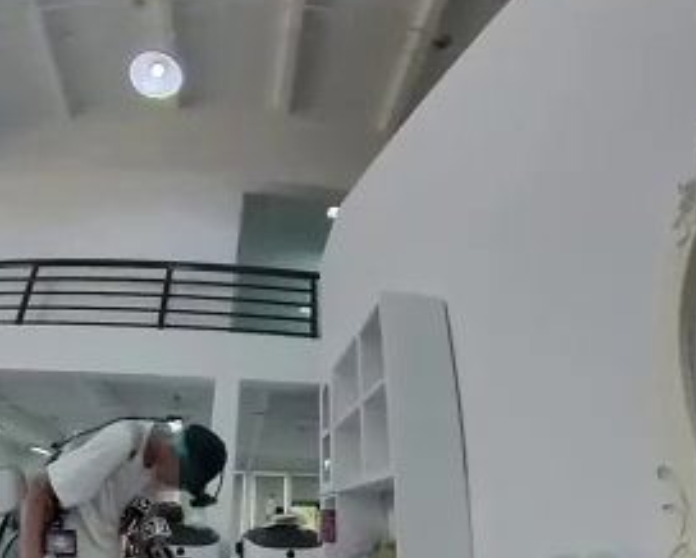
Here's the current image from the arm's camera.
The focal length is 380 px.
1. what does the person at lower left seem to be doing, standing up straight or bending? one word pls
Bending
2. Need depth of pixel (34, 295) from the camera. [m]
3.34 metres
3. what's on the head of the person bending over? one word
Cap
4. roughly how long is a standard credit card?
A standard credit card is about 8.6 cm long.
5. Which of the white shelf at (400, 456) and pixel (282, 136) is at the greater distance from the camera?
pixel (282, 136)
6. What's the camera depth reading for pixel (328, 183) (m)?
5.17 metres
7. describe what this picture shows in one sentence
A tilted, upward-looking view of a bright white room with a high beamed ceiling, a black-railed balcony, a white cubby unit against the wall, and someone in a white t-shirt leaning over at lower left.
